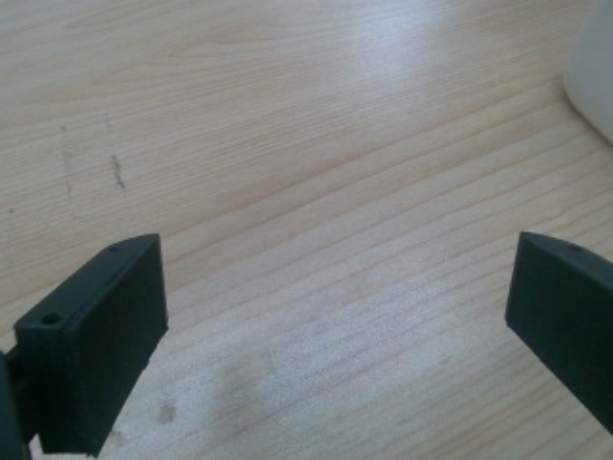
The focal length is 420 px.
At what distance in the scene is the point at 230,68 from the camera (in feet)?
0.66

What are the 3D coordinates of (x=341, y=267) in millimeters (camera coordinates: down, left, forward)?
(13, -12, 145)

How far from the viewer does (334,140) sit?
0.17 m

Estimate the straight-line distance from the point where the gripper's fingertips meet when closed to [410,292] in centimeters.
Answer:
4.2

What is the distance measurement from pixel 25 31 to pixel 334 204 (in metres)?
0.21

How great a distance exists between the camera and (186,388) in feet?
0.42

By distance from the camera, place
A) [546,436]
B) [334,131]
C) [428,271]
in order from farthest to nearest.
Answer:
1. [334,131]
2. [428,271]
3. [546,436]

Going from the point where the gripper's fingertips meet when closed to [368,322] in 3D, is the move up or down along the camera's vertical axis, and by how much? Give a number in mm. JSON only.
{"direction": "down", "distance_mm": 24}

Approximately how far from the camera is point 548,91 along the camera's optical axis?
18.4cm

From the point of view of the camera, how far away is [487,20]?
0.689ft

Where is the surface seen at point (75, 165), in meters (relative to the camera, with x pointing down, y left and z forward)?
(-0.027, 0.099, 0.173)

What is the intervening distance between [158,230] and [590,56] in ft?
0.58

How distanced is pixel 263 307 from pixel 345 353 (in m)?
0.03

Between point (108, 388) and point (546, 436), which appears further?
point (546, 436)

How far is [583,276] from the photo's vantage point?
0.08m

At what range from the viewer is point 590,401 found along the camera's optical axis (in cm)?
7.8

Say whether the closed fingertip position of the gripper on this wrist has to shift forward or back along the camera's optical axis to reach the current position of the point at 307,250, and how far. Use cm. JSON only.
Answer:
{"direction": "forward", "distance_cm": 3.6}

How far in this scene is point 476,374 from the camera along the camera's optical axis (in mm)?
126

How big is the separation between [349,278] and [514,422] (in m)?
0.06

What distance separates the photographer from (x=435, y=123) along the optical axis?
0.18 meters

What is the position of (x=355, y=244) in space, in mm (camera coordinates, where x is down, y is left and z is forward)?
(5, -17, 150)

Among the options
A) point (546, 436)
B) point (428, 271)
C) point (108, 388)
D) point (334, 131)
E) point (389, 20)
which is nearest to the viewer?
point (108, 388)

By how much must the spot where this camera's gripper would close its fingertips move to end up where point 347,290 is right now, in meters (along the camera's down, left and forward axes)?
(0.014, -0.008, 0.028)

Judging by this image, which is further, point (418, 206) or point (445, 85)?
point (445, 85)

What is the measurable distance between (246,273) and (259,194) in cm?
3.3

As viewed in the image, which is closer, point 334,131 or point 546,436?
point 546,436
